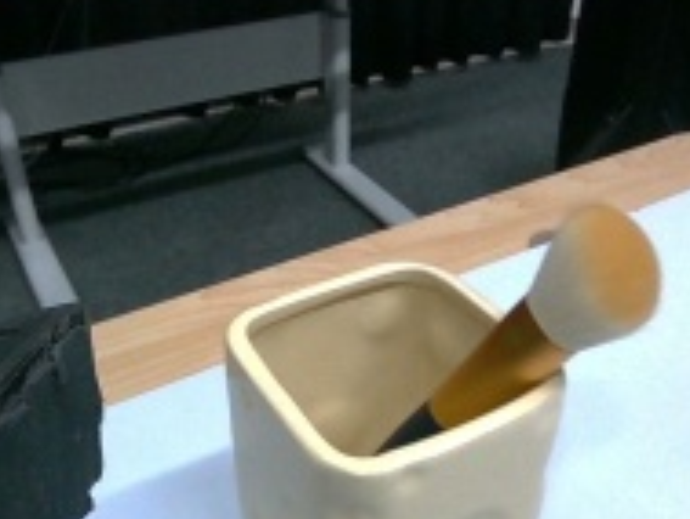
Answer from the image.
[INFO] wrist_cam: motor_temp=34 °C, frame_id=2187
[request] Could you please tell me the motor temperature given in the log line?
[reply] 34 °C
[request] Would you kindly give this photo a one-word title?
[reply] Brush
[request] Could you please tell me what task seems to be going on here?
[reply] A brush seems to be getting put into or taken out of a container.
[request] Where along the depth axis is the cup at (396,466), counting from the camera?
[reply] 0.19 m.
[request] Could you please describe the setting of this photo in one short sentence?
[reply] It looks like an indoor space with a wooden table partly covered in pale blue, a dark carpet and black drapes.
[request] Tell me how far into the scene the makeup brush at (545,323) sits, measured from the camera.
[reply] 0.21 m.
